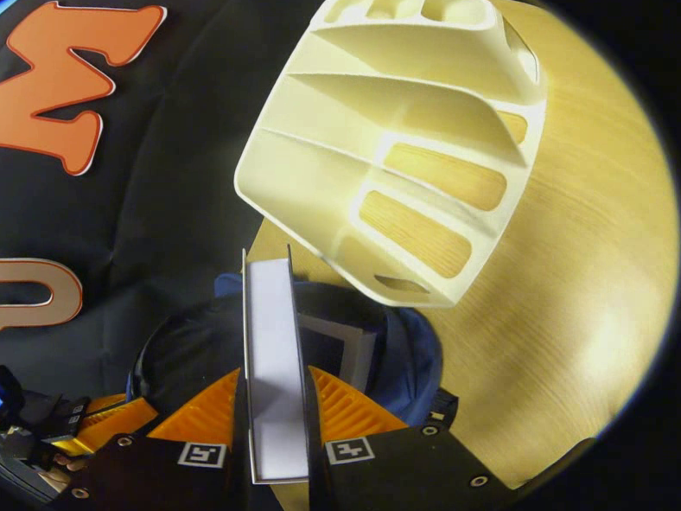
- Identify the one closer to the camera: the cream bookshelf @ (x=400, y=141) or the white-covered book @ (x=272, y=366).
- the white-covered book
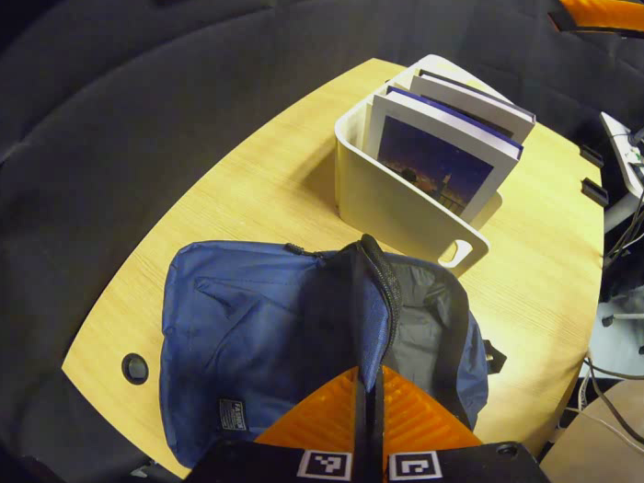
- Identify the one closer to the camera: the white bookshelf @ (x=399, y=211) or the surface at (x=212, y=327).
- the surface at (x=212, y=327)
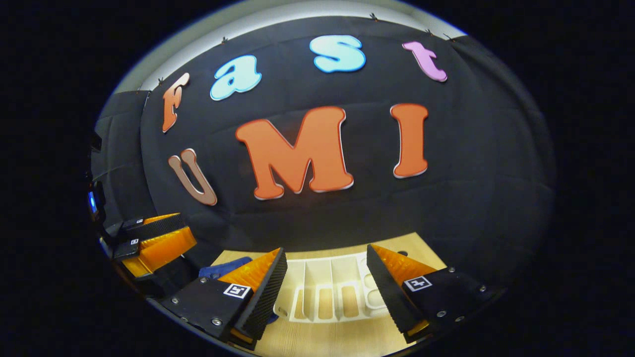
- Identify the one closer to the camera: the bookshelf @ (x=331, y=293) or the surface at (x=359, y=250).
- the bookshelf @ (x=331, y=293)
